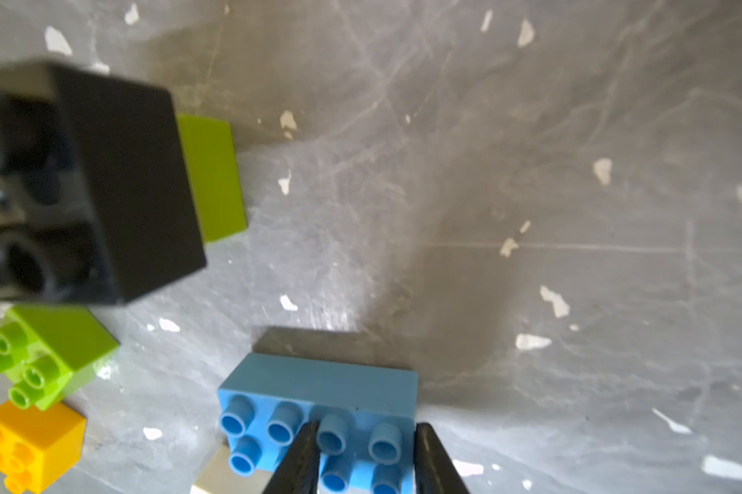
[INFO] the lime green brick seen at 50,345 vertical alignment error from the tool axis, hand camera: Up by 1 centimeter.
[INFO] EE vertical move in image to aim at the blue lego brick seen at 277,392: Up.
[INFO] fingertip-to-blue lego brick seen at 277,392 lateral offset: Left by 3 centimeters.
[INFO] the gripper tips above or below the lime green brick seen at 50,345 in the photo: Below.
